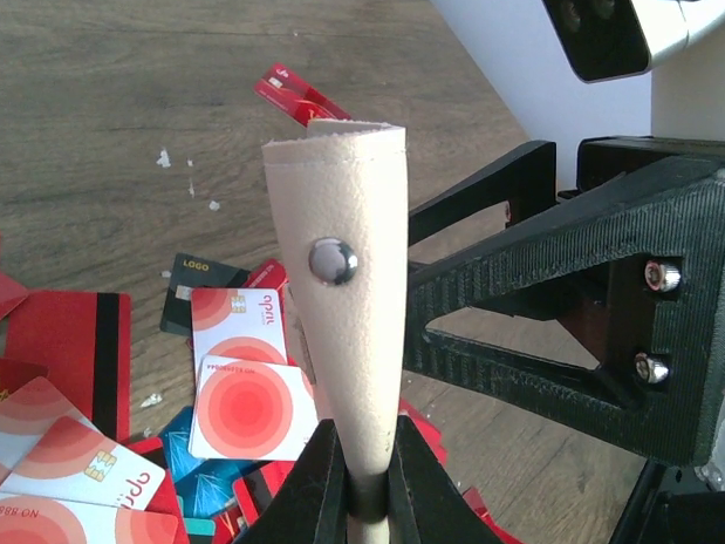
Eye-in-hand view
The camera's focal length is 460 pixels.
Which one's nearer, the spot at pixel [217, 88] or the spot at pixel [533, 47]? The spot at pixel [217, 88].
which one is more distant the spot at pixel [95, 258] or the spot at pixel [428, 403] The spot at pixel [428, 403].
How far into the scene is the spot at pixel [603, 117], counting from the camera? Roughly 0.607 m.
